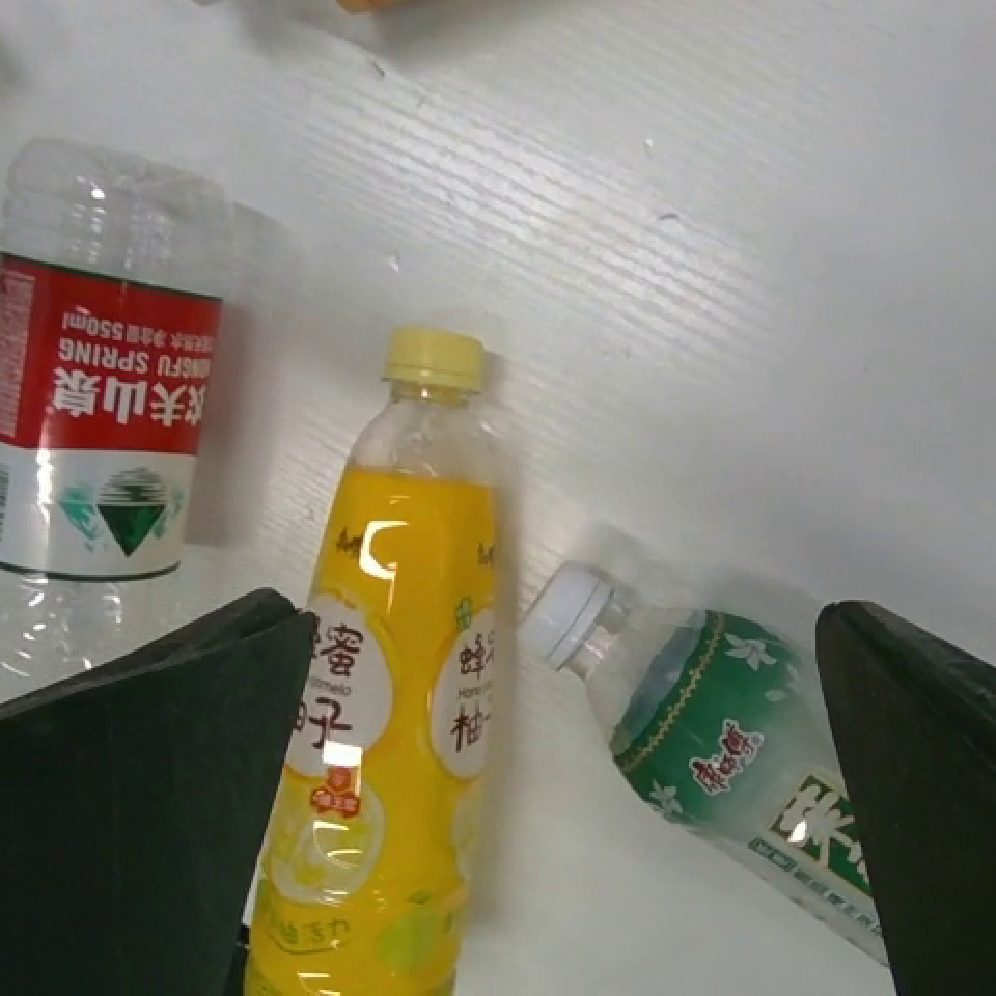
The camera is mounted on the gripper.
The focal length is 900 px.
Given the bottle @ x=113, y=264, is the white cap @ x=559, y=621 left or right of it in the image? Right.
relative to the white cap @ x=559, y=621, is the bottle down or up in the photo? Up.
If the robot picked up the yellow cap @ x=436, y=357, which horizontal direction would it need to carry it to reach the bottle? Left.
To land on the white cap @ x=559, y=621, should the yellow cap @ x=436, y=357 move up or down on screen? Down.
